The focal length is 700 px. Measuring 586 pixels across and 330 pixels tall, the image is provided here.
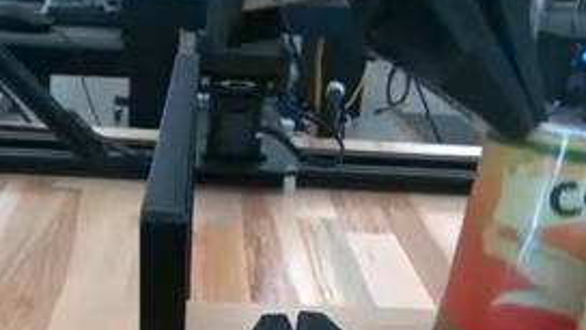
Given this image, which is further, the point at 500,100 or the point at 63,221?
the point at 63,221

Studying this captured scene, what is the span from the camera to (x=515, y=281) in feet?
0.947

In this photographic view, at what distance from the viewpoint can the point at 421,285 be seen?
1.777 feet

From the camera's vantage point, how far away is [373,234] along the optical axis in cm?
62.7

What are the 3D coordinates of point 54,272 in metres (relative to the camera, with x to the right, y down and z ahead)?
(-0.178, 0.080, 0.499)

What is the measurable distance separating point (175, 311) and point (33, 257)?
394mm

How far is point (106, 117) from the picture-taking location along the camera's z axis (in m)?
1.126

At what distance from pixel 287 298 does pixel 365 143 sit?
351mm

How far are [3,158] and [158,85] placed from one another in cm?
45.9

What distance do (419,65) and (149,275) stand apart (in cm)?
17.2

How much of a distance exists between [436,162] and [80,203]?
38.1 cm

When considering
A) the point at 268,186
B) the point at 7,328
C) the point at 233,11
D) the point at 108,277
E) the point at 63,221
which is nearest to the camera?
the point at 233,11

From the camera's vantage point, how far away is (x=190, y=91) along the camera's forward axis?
277mm

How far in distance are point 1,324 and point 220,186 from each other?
308 mm

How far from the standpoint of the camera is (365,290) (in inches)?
20.69

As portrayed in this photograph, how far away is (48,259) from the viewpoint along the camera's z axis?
20.33 inches

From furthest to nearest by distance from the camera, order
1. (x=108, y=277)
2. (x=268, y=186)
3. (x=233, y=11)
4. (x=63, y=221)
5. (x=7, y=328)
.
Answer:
(x=268, y=186) > (x=63, y=221) > (x=108, y=277) > (x=7, y=328) > (x=233, y=11)

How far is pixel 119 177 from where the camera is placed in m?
0.696

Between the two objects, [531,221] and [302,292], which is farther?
[302,292]

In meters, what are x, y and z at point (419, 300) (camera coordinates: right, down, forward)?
(0.092, 0.101, 0.519)

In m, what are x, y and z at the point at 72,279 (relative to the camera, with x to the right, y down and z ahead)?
(-0.163, 0.084, 0.495)

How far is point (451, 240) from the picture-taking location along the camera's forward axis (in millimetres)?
627
